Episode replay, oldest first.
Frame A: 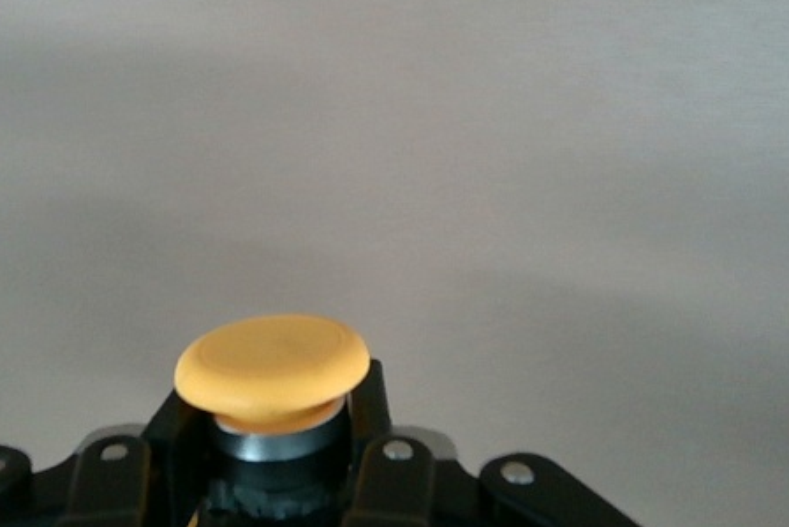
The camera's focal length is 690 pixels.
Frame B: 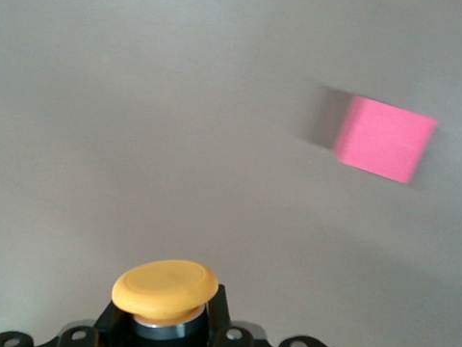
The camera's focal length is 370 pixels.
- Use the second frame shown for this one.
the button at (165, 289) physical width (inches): 1.5
